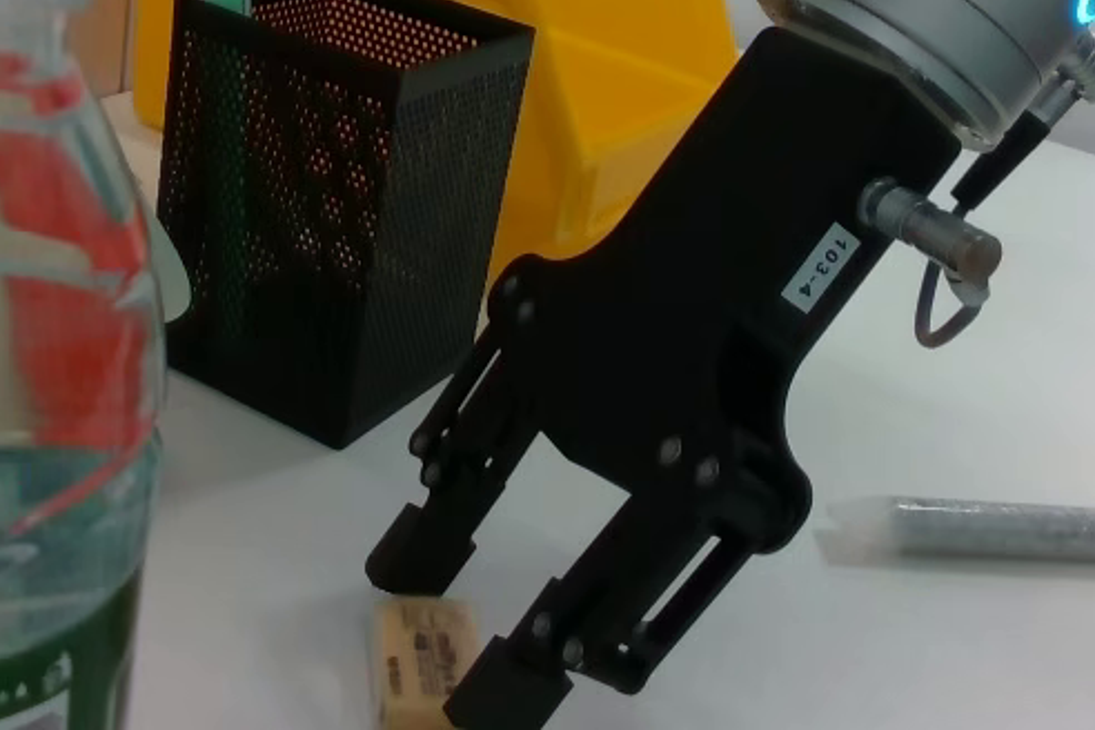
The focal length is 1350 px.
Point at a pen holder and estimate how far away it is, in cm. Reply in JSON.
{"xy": [341, 119], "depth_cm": 33.6}
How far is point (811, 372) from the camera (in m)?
0.463
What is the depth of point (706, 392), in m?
0.239
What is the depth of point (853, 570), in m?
0.361
